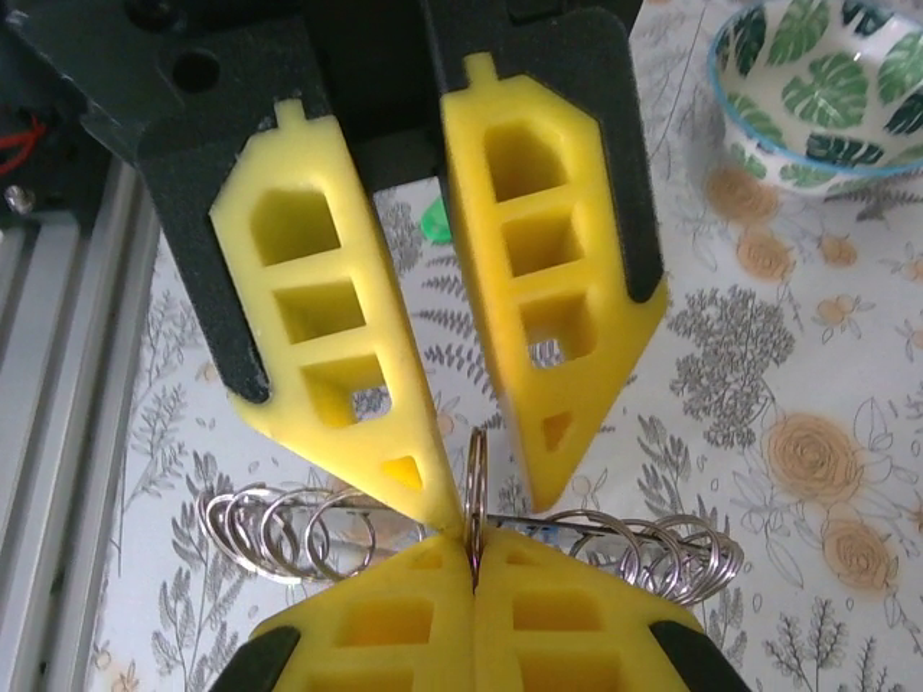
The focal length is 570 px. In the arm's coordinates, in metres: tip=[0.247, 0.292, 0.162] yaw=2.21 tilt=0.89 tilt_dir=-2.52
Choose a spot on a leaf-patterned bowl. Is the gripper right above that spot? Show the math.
Leaf-patterned bowl: at (815, 78)
Where the gripper would land: (464, 595)
Gap right in the image ≈ 0.203 m
Gap up in the image ≈ 0.263 m
Image right, in the arm's axes = (cos(yaw), sin(yaw)) = (cos(2.21), sin(2.21)) = (-0.597, 0.803)
Image up, in the arm's axes = (-sin(yaw), cos(yaw)) = (-0.803, -0.597)
Move = gap right × image right + gap up × image up = 0.203 × (-0.597, 0.803) + 0.263 × (-0.803, -0.597) = (-0.332, 0.006) m
Goal = tip + move = (0.247, 0.292) + (-0.332, 0.006) = (-0.085, 0.298) m
Distance to move = √((-0.332)² + 0.006²) = 0.332 m
Lined up (within 0.02 m)? 0.332 ≥ 0.02, so no
